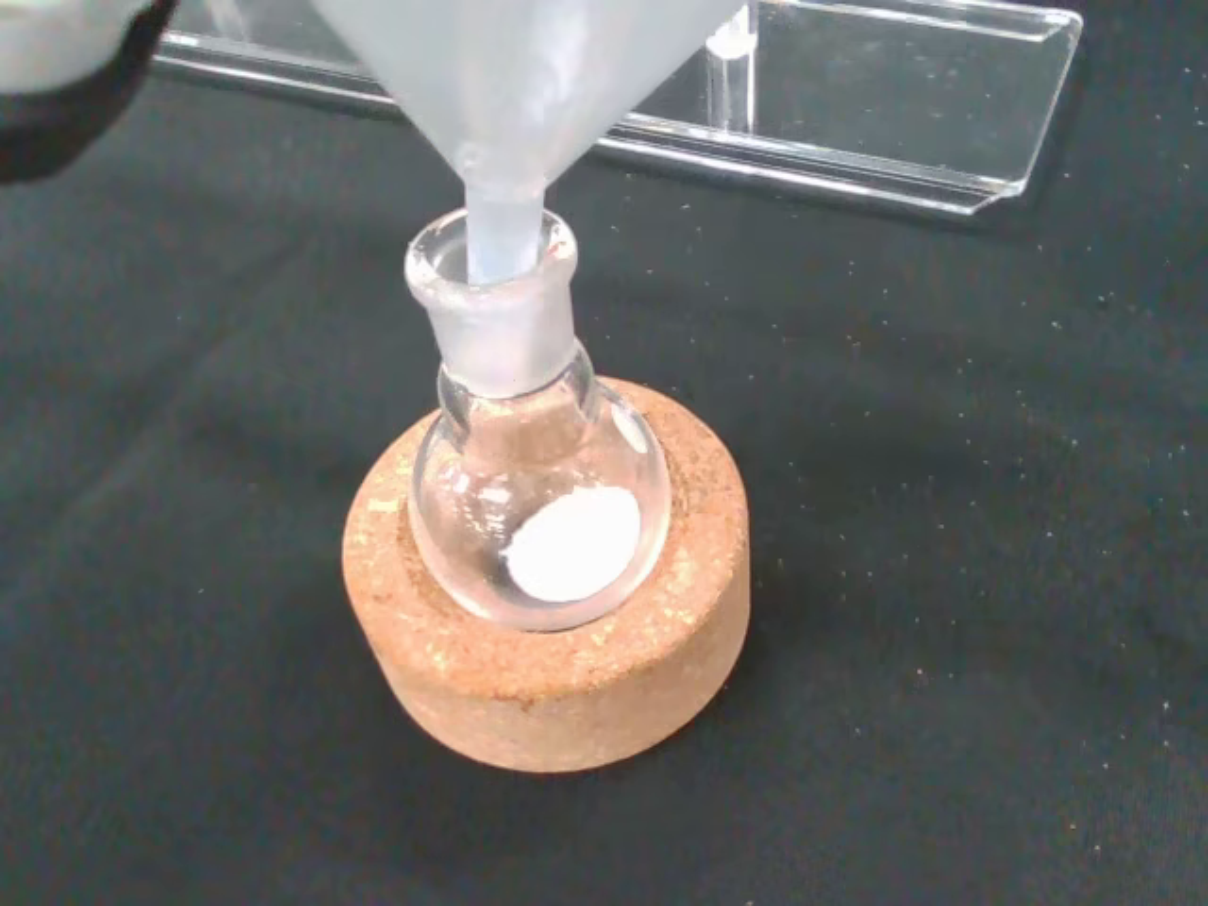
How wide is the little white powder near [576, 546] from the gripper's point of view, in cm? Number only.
2.5

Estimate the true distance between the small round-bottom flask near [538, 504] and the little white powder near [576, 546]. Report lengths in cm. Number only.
1.0

